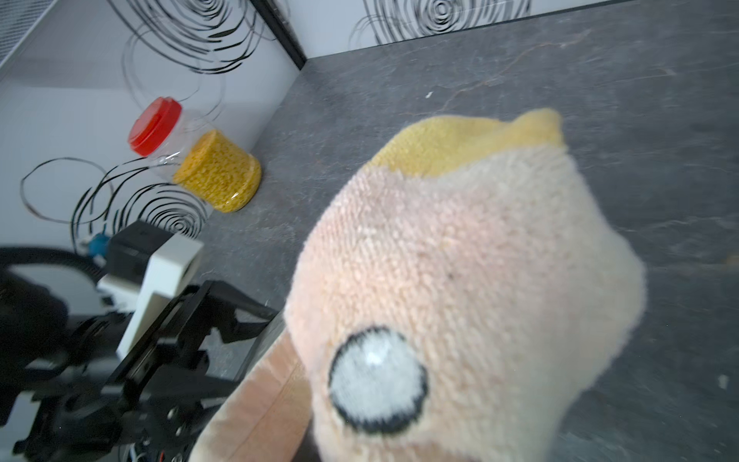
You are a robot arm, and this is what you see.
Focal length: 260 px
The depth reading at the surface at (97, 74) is 48 cm.
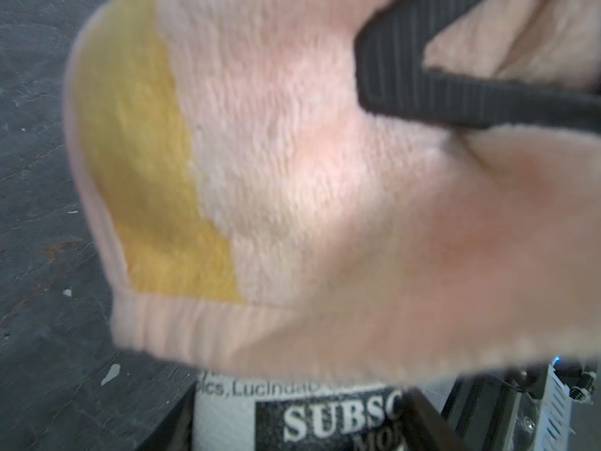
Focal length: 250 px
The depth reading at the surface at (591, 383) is 31 cm.
